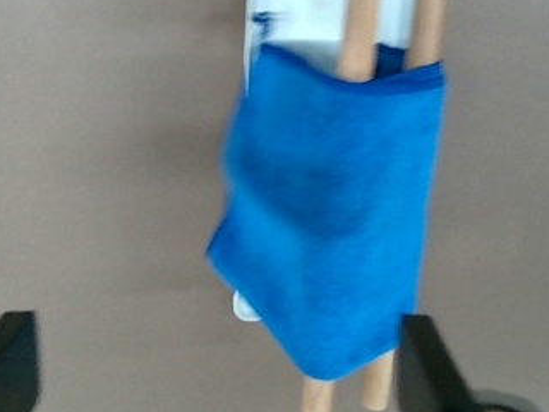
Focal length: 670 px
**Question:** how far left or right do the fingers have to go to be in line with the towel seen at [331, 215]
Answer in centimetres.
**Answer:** right by 4.3 centimetres

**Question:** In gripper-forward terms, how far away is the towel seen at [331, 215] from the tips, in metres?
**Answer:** around 0.142 metres

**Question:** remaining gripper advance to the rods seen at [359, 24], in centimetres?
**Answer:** around 14.5 centimetres

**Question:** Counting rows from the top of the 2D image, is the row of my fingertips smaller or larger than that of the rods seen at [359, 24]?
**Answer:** larger

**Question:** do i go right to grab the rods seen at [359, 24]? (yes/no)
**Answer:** yes

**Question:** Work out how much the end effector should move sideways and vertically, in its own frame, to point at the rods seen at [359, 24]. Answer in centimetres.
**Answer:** right by 5.5 centimetres and up by 8.8 centimetres

